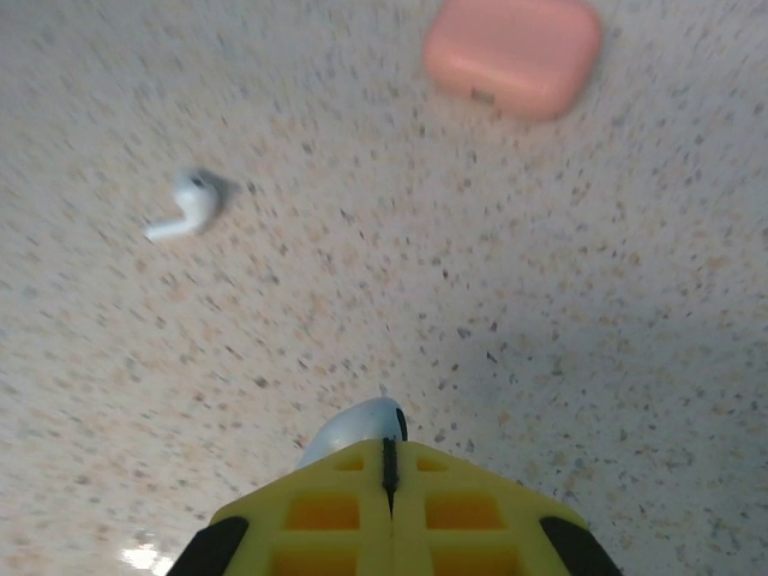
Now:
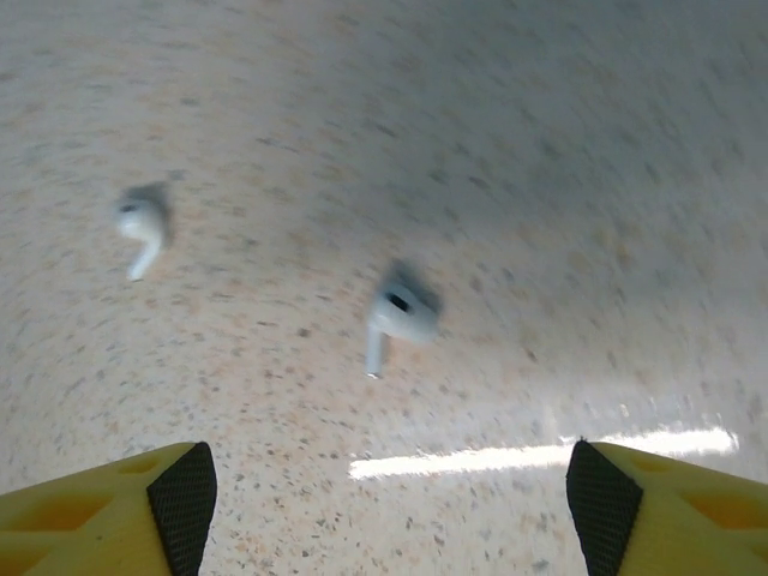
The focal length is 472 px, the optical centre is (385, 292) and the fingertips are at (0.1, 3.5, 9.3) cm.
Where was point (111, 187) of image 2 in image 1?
[187, 158]
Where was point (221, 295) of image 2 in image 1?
[211, 302]
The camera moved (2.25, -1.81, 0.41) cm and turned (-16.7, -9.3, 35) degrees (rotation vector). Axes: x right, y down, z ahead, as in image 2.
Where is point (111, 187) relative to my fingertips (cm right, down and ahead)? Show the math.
Same point in image 1: (187, 158)
Lens distortion: small
Without the rotation = (187, 158) rotated by (16.7, 9.3, -35) degrees = (173, 143)
Parallax in x = 173 - 111 = 62 px
Pixels from centre = 173 - 385 = -212 px
Depth = (focal length · move right - pixels from centre · move ahead) / parallax = (472 · 2.25 - (-212) · 0.41) / 62 = (1062 - (-86.92)) / 62 = 1148.92 / 62 = 18.5 cm
Right of the camera ≈ -10.9 cm
Down from the camera ≈ -4.2 cm
From the fingertips = (right, down, depth) - fingertips = (-10.9, -4.2, 18.5) - (0.1, 3.5, 9.3) = (-11.0, -7.7, 9.2) cm
Between the fingers? no
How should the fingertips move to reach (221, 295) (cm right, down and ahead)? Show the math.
Same point in image 1: (211, 302)
Lens distortion: small
Without the rotation = (211, 302) rotated by (16.7, 9.3, -35) degrees = (284, 246)
Parallax in x = 284 - 221 = 63 px
Pixels from centre = 284 - 385 = -101 px
Depth = (focal length · move right - pixels from centre · move ahead) / parallax = (472 · 2.25 - (-101) · 0.41) / 63 = (1062 - (-41.41)) / 63 = 1103.41 / 63 = 17.5 cm
Right of the camera = (x - centre x) · depth / focal length = (221 - 385) · 17.5 / 472 = -6.1 cm
Down from the camera = (y - centre y) · depth / focal length = (295 - 292) · 17.5 / 472 = 0.1 cm
From the fingertips = (right, down, depth) - fingertips = (-6.1, 0.1, 17.5) - (0.1, 3.5, 9.3) = (-6.2, -3.4, 8.2) cm
Between the fingers? no
